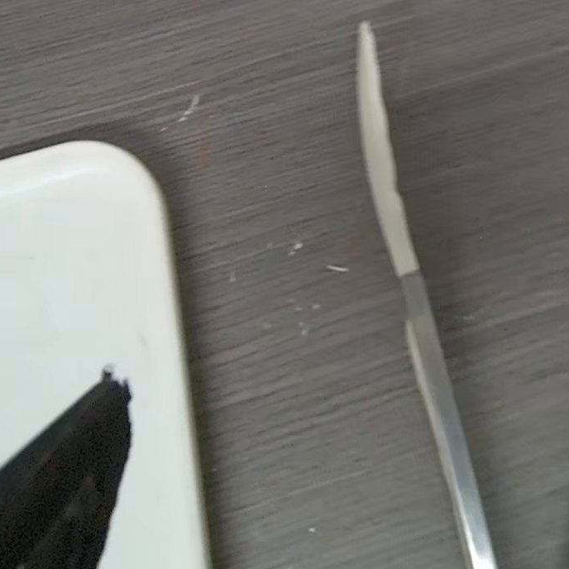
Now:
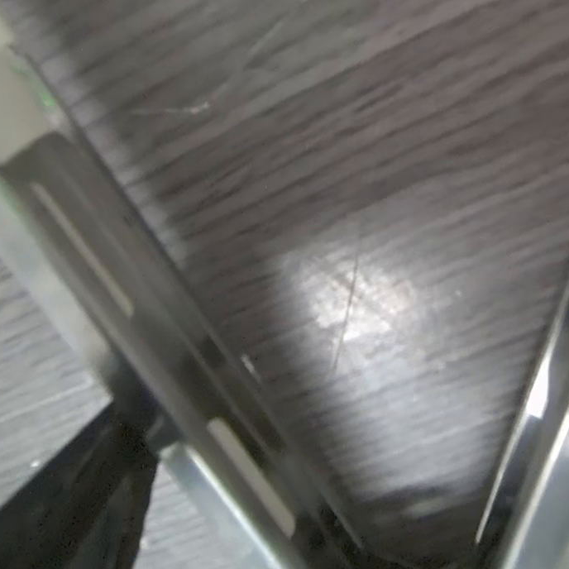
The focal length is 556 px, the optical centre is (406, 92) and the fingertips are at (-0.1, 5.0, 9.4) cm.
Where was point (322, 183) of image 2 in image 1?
[514, 366]
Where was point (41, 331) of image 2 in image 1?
[355, 428]
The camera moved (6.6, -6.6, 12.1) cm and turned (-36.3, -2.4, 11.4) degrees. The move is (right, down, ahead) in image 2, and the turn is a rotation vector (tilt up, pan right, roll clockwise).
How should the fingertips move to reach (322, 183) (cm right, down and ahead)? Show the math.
In image 1: (514, 366)
Lens distortion: small
Without the rotation = (514, 366) rotated by (36.3, 2.4, -11.4) degrees = (544, -31)
Disparity in x = 544 - 322 = 222 px
Pixels from centre = 544 - 406 = 138 px
Depth = (focal length * move right - pixels from centre * move ahead) / disparity = (556 * 6.6 - 138 * 12.1) / 222 = (3669.6 - 1669.8) / 222 = 1999.8 / 222 = 9.0 cm
Right of the camera = (x - centre x) * depth / focal length = (322 - 406) * 9.0 / 556 = -1.4 cm
Down from the camera = (y - centre y) * depth / focal length = (183 - 92) * 9.0 / 556 = 1.5 cm
From the fingertips = (right, down, depth) - fingertips = (-1.4, 1.5, 9.0) - (-0.1, 5.0, 9.4) = (-1.3, -3.5, -0.4) cm
Would the fingertips close on that exact spot? no
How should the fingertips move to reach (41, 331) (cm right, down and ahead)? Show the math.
In image 1: (355, 428)
Lens distortion: small
Without the rotation = (355, 428) rotated by (36.3, 2.4, -11.4) degrees = (410, 44)
Disparity in x = 410 - 41 = 369 px
Pixels from centre = 410 - 406 = 4 px
Depth = (focal length * move right - pixels from centre * move ahead) / disparity = (556 * 6.6 - 4 * 12.1) / 369 = (3669.6 - 48.4) / 369 = 3621.2 / 369 = 9.8 cm
Right of the camera ≈ -6.4 cm
Down from the camera ≈ 3.9 cm
From the fingertips = (right, down, depth) - fingertips = (-6.4, 3.9, 9.8) - (-0.1, 5.0, 9.4) = (-6.3, -1.1, 0.4) cm
Would the fingertips close on that exact spot? no
